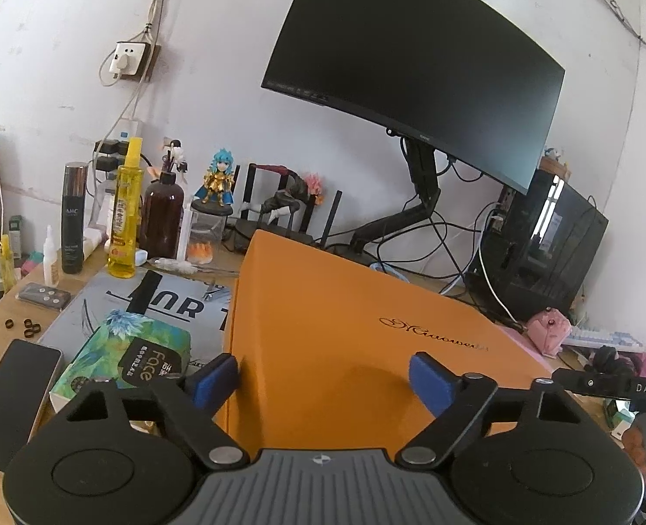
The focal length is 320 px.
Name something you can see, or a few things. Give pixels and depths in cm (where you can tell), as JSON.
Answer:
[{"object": "large orange box", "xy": [359, 334]}, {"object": "monitor", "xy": [415, 73], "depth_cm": 47.4}, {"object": "phone", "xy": [11, 391]}, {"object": "green tissue pack", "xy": [128, 356], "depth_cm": 23.8}, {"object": "remote", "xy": [44, 296]}]

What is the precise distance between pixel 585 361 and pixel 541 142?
0.638 meters

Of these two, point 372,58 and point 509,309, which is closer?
point 372,58

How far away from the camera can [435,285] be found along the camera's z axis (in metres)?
0.863

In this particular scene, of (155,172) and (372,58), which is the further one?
(155,172)

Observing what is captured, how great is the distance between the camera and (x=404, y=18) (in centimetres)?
42.5

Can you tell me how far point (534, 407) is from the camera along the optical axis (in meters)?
0.072

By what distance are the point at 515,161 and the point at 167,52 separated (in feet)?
2.669

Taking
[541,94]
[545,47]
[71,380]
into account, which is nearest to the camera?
[71,380]

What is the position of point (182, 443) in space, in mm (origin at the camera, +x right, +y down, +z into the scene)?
(-33, 42, 62)

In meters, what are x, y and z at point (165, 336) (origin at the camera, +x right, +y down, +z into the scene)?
(-0.151, 0.069, 0.280)

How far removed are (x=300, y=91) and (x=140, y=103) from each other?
0.448m

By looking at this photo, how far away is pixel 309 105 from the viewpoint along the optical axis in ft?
2.288

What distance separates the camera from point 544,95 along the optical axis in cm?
51.2

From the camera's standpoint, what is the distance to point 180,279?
47.4cm

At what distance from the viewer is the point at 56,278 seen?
344 mm

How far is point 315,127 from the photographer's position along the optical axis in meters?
0.720

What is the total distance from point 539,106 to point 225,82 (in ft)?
2.282
